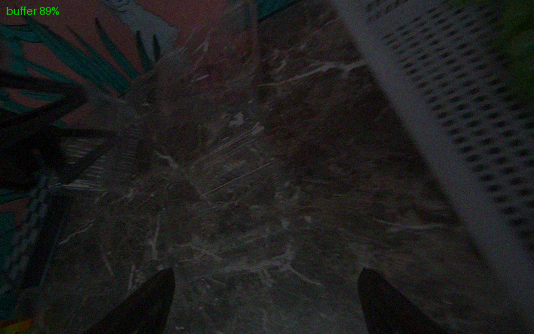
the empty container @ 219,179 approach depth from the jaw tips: 0.198 metres
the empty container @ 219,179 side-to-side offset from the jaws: 0.074 metres left
